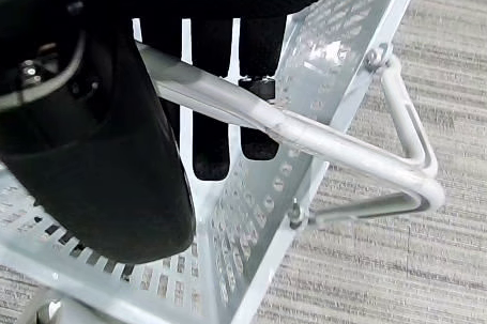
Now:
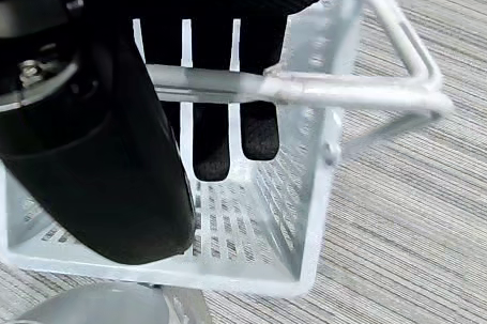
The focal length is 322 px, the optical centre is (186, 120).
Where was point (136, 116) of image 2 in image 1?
on the gripper
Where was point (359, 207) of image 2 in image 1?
hidden
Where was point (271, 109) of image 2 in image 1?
moved
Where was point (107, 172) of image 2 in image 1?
on the gripper
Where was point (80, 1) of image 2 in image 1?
on the gripper
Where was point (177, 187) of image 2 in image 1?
on the gripper
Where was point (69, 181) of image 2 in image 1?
on the gripper
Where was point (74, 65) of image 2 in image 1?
on the gripper
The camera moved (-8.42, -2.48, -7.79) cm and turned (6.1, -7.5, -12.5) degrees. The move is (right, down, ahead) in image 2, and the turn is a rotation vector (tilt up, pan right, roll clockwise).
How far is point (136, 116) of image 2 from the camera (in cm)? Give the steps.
Match in image 1: it moves with the camera, so can't triangulate
Estimated depth ≈ 6.3 cm
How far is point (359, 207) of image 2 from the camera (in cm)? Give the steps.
Match in image 1: hidden, so can't triangulate
Estimated depth ≈ 62.3 cm
